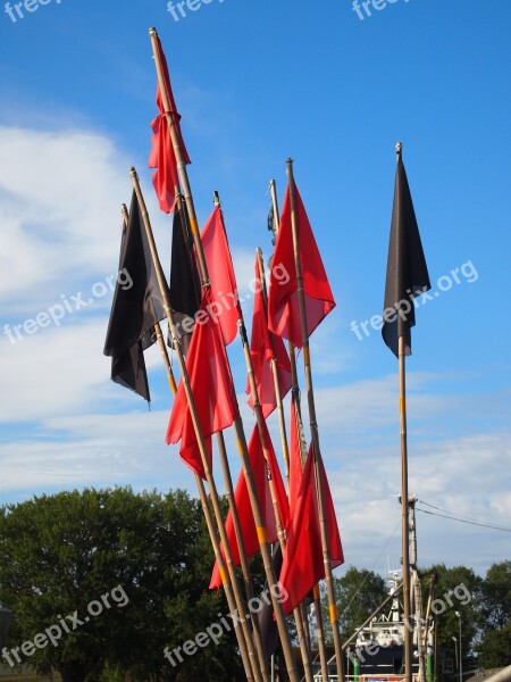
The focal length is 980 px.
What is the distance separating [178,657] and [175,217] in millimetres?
37268

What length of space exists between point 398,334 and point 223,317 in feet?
6.65

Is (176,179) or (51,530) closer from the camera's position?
(176,179)

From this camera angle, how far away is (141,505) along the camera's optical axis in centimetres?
4806

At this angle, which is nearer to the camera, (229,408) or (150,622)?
(229,408)

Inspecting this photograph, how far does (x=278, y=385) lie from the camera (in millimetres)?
11312

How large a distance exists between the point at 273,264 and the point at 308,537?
9.76 feet

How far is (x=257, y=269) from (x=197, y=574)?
36749 millimetres

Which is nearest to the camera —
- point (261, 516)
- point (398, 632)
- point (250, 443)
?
point (261, 516)

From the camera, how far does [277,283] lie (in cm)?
1080

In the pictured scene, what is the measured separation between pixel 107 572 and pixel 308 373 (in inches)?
1439

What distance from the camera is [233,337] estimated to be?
1105cm

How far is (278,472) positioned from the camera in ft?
37.3

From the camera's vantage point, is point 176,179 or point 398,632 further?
point 398,632

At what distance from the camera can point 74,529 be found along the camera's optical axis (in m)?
45.5

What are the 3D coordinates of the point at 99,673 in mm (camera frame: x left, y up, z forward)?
(7107, -15118, 44625)

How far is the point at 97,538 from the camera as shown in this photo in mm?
45625

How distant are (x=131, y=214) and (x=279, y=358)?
248 cm

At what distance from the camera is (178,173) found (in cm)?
1043

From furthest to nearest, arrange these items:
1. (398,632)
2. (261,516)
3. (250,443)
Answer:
(398,632) → (250,443) → (261,516)

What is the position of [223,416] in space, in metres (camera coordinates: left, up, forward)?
(0.34, -0.79, 10.23)

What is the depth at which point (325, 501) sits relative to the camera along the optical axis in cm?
998

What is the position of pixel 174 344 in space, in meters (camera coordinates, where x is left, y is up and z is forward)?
(0.84, -0.04, 10.14)
